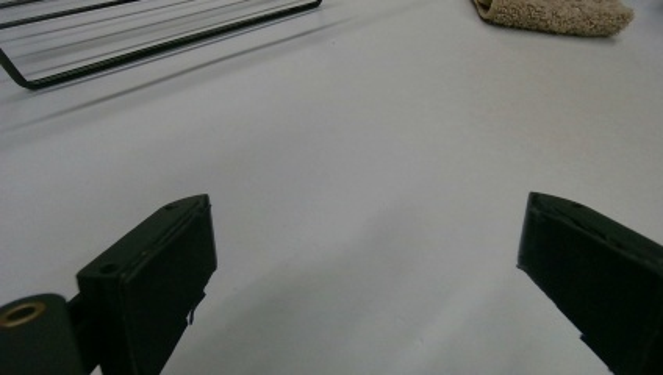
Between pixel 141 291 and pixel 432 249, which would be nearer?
pixel 141 291

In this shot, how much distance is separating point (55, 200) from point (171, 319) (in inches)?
4.37

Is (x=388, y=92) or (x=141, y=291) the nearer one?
(x=141, y=291)

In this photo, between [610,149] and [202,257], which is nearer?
[202,257]

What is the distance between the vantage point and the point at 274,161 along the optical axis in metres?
0.17

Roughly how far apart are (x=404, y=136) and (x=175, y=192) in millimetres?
121

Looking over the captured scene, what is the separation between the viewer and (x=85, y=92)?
0.592 ft

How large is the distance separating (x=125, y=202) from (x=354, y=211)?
0.327ft

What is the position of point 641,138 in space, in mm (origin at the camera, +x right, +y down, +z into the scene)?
(198, -32, 215)

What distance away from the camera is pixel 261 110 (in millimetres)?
189

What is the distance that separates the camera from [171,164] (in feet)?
0.52

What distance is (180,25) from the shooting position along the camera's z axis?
0.23 meters

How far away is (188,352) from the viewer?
114mm

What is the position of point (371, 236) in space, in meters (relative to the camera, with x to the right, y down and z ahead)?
(0.017, 0.021, 0.150)

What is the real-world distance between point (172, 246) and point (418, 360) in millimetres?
96

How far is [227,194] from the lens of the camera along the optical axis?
0.504 feet

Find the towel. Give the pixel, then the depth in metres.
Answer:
(555, 14), 0.275 metres

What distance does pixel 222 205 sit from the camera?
0.493ft
